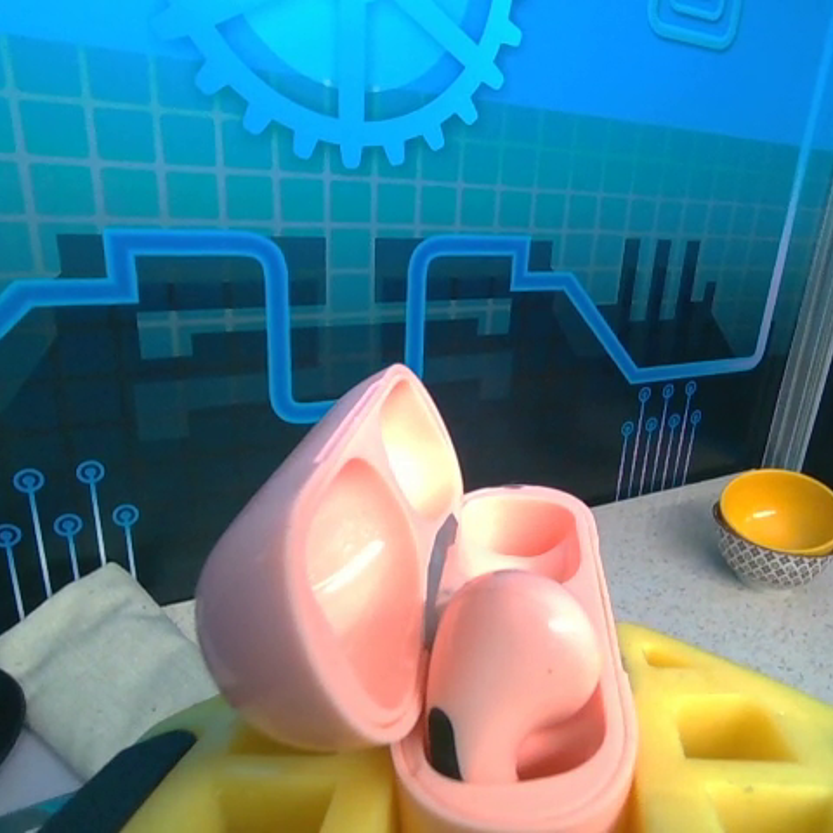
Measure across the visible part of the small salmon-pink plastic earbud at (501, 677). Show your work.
Real span ≈ 1.5 cm
Edges: (430, 666), (592, 693)
Span in the image = √((592 − 430)² + (693 − 666)²) = 164 px
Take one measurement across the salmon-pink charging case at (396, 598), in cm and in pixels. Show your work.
Real span ≈ 3.9 cm
Edges: (259, 493), (631, 778)
Span in the image = √((631 − 259)² + (778 − 493)²) = 469 px
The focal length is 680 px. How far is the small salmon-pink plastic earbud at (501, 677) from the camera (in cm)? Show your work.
Depth = focal length × real span ÷ span in the image = 680 × 1.5 ÷ 164 = 6.2 cm
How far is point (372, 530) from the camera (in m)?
0.070
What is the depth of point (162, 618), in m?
0.473
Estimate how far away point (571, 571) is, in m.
0.085
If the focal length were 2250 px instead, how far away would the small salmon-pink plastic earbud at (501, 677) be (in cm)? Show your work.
Depth = focal length × real span ÷ span in the image = 2250 × 1.5 ÷ 164 = 20.6 cm
